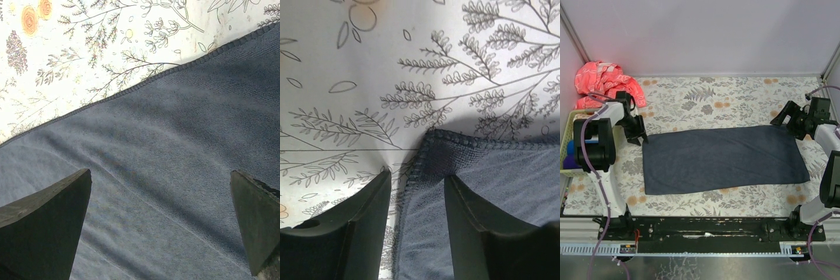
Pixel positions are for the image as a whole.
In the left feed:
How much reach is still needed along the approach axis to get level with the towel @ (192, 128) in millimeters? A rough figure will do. 79 millimeters
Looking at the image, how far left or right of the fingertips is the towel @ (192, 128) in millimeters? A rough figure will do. 29 millimeters right
